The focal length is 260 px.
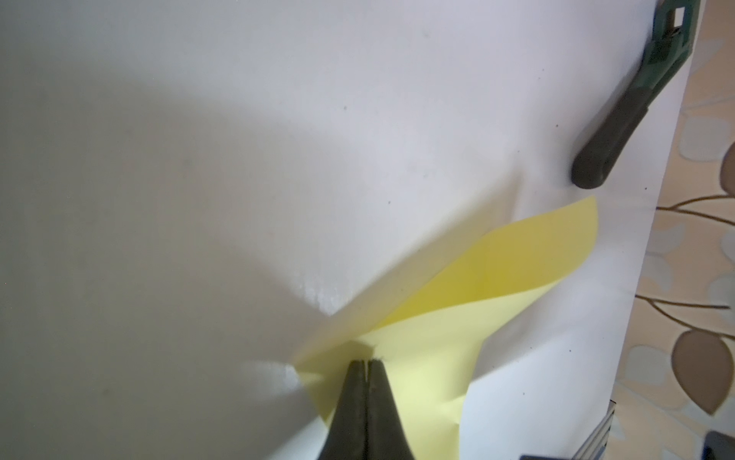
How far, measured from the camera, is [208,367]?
0.229ft

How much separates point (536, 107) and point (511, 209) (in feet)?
0.170

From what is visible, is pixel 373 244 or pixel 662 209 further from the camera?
pixel 662 209

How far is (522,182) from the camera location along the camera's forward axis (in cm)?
13.9

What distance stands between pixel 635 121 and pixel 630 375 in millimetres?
485

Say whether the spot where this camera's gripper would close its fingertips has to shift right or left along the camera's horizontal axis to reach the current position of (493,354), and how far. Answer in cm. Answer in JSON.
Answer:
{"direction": "right", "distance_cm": 7.8}

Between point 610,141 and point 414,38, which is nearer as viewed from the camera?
point 414,38

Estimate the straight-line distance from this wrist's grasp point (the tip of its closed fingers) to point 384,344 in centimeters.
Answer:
1.2

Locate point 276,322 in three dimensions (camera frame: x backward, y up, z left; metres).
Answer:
(-0.078, -0.027, 0.027)

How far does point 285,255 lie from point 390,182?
0.136 feet

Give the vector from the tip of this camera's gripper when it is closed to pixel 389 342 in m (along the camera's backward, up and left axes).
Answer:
(-0.007, 0.008, -0.009)

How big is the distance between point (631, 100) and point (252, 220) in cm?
28.2

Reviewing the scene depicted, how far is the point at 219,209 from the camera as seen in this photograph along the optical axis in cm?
6.3

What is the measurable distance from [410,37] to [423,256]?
7.3 cm

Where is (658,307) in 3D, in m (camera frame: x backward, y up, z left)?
(-0.426, -0.122, -0.487)

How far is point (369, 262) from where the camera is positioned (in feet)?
0.303

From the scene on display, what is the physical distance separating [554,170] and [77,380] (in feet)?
0.727

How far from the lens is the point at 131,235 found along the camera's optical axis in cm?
5.5

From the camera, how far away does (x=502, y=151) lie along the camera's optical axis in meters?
0.123

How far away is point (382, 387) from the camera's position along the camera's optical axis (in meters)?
0.079

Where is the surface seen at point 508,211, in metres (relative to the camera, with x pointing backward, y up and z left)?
(-0.135, 0.008, -0.075)

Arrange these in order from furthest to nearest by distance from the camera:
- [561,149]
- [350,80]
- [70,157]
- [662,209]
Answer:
[662,209]
[561,149]
[350,80]
[70,157]

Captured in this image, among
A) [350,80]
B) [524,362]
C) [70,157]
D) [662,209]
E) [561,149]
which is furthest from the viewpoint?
[662,209]

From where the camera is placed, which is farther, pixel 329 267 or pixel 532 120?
pixel 532 120

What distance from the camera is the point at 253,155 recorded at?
6.4 centimetres

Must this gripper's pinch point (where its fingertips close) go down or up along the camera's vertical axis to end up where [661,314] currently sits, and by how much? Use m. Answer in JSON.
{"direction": "down", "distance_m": 0.082}

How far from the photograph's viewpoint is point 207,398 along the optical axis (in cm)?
7.1
